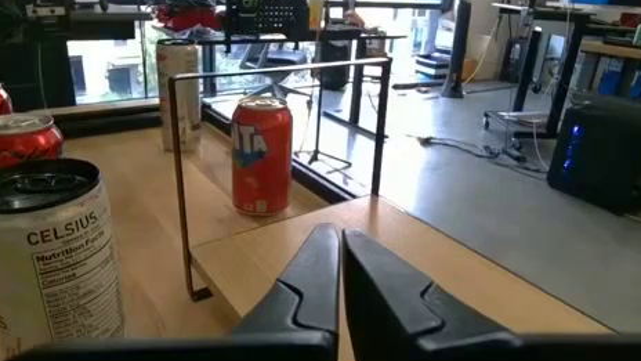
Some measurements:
Seen from the wrist camera, the white can at (x=36, y=205) is offset from the fingertips by 0.119 metres left.
In this image, the red beverage can at (x=263, y=118) sits on the gripper's left.
Straight-line range from the fingertips to the red cola can at (x=20, y=136): 0.343 metres.
The approach depth from the fingertips to the red beverage can at (x=263, y=118) is about 0.344 metres.
